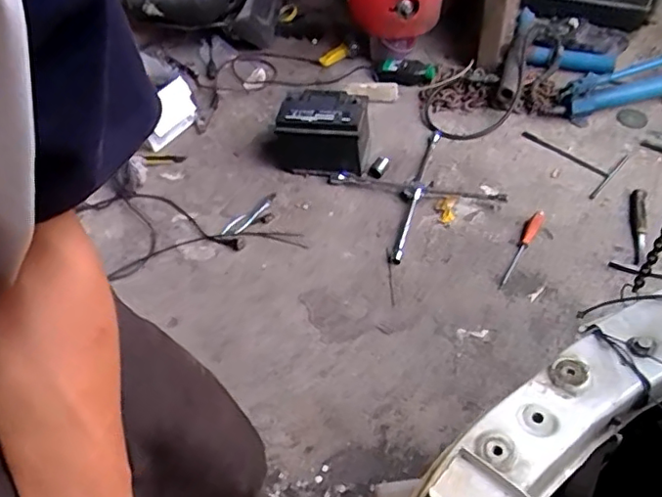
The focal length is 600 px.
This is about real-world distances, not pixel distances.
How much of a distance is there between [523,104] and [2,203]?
79.41 inches

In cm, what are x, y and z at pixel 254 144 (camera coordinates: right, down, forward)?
(-27.7, -38.0, 219.9)

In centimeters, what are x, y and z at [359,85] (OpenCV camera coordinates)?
(11.1, -63.2, 231.8)

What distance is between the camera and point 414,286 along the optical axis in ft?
5.255

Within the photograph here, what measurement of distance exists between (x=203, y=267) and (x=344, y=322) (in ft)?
1.533

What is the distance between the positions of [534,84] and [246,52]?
1.156m

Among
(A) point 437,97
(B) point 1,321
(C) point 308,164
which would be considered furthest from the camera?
(A) point 437,97

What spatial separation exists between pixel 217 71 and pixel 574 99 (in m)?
1.376

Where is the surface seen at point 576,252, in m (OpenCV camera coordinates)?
(0.657, 0.012, 1.564)

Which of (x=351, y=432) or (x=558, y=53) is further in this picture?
(x=558, y=53)

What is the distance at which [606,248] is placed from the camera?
1.557 m

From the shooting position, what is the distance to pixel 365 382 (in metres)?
1.430

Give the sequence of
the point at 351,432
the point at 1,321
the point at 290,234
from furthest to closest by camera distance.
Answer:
the point at 290,234 → the point at 351,432 → the point at 1,321

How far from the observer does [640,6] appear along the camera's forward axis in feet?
6.606

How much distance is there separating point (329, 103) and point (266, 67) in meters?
0.651

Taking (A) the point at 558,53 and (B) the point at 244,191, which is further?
(A) the point at 558,53

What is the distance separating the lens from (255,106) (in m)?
2.330

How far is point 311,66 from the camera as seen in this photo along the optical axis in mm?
2446

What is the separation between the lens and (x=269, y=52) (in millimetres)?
2528

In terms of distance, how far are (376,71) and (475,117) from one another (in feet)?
1.430

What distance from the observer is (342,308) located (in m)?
1.593

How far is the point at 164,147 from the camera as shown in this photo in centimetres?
217.3

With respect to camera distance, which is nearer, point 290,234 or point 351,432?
point 351,432
